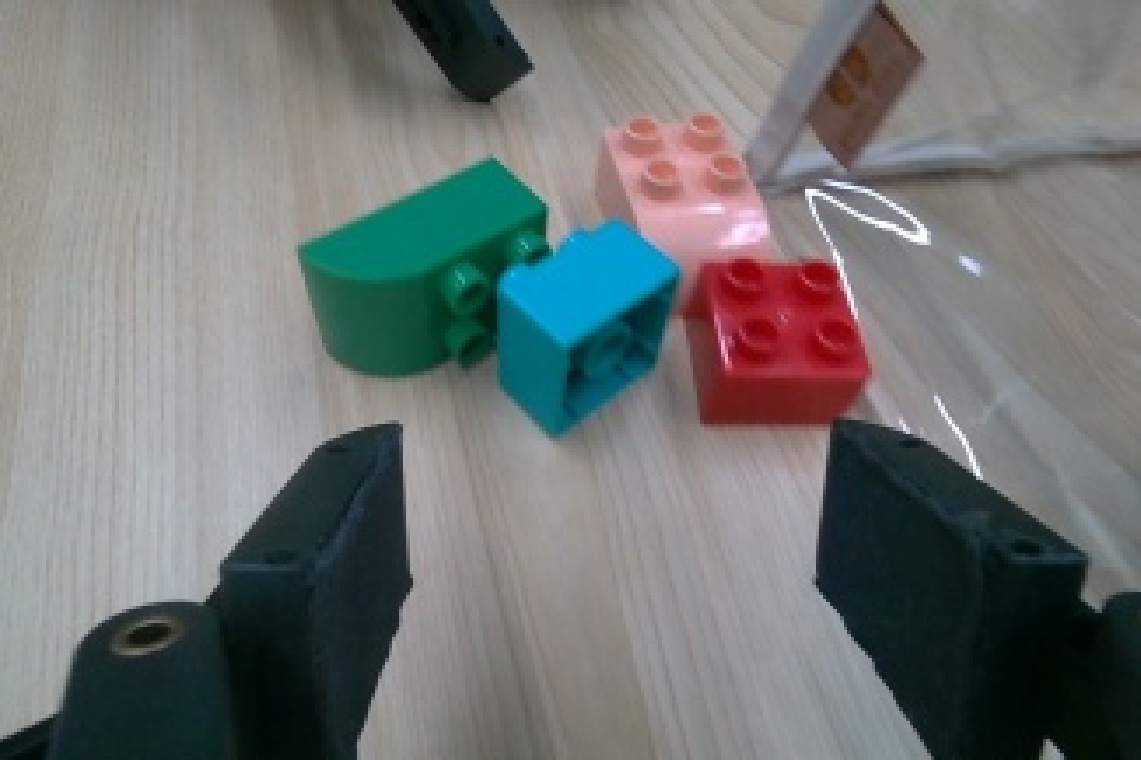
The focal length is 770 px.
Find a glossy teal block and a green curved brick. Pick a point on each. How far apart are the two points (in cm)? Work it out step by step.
Glossy teal block: at (582, 302), depth ≈ 14.3 cm
Green curved brick: at (407, 267), depth ≈ 14.4 cm
Gap across the image ≈ 3.4 cm
Depth gap = 14.4 − 14.3 = 0.1 cm
Total distance = √(gap across the image² + depth gap²) = √(3.4² + 0.1²) = 3.4 cm
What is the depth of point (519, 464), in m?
0.159
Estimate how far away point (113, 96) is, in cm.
21.4
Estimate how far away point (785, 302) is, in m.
0.163
